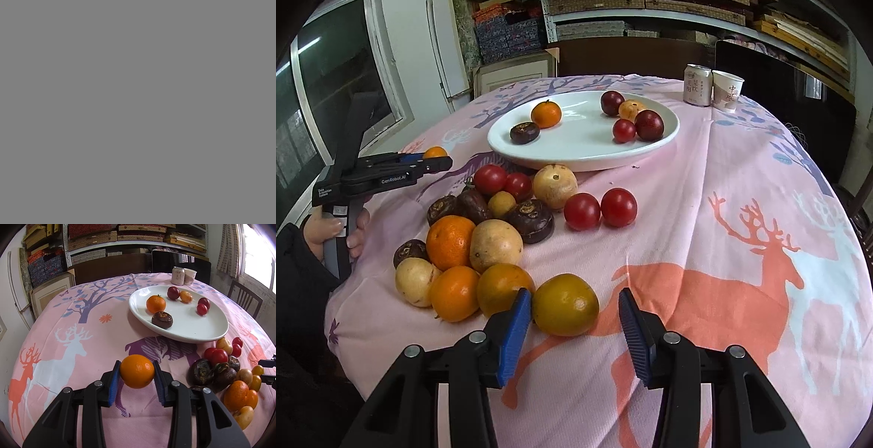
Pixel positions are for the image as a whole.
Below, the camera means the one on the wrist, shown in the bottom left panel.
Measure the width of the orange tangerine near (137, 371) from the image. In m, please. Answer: 0.035 metres.
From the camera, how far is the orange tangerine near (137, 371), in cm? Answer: 9.6 centimetres.
